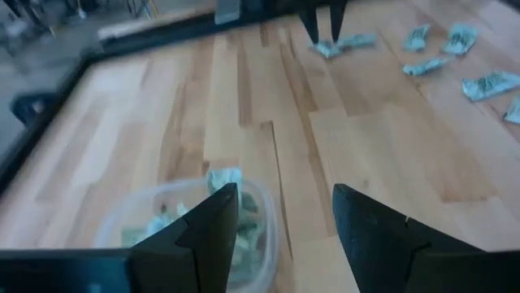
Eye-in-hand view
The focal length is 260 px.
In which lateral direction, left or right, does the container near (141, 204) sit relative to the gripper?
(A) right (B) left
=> B
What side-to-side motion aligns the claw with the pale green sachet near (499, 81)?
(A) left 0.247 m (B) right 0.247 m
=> B
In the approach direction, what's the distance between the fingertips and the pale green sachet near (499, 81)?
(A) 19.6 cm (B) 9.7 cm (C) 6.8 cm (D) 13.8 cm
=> A
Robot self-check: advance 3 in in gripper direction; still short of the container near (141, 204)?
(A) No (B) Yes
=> B
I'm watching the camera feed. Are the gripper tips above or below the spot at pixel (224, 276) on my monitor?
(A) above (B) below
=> A
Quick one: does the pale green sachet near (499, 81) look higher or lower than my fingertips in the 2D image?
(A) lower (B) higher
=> B
